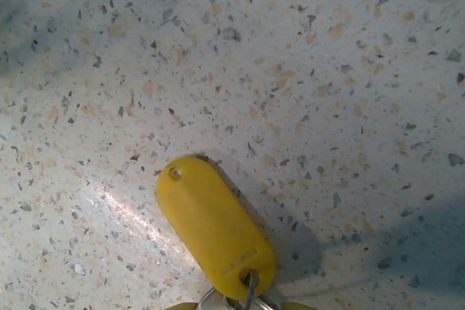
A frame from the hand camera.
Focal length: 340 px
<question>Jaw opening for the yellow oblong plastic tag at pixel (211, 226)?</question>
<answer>22 mm</answer>
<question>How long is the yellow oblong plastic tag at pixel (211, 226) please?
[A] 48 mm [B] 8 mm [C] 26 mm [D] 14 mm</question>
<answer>A</answer>
